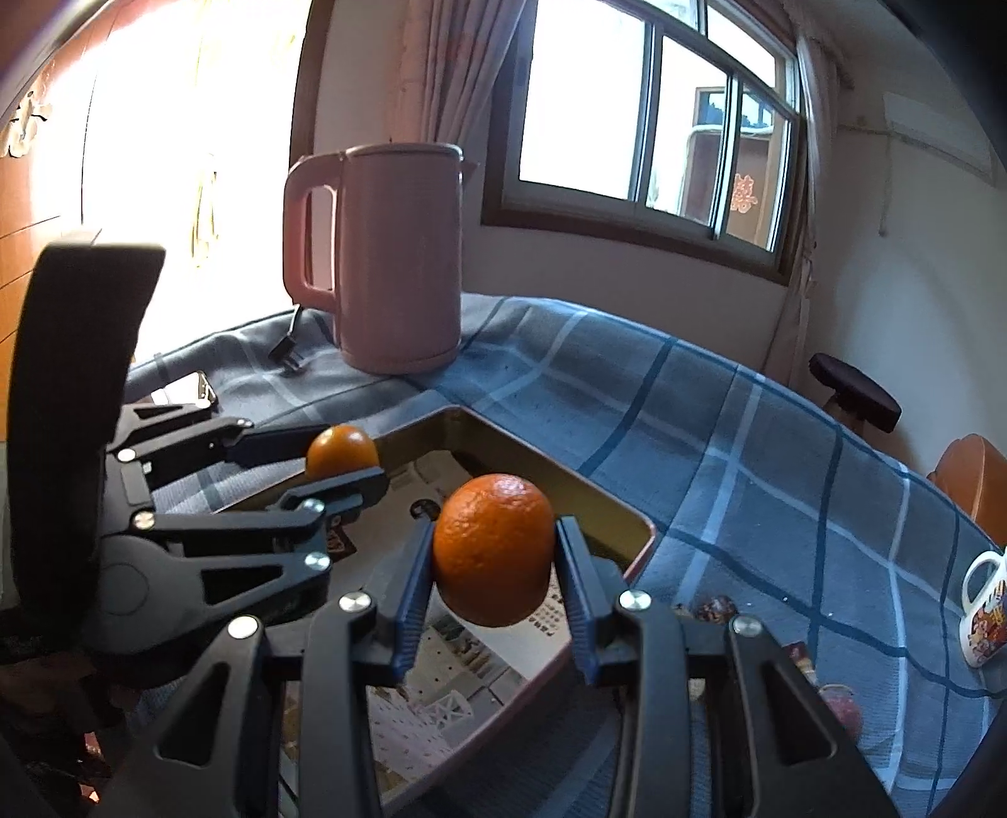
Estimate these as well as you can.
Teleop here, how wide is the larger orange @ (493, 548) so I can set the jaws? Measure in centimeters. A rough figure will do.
3
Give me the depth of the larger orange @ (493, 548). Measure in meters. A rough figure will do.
0.10
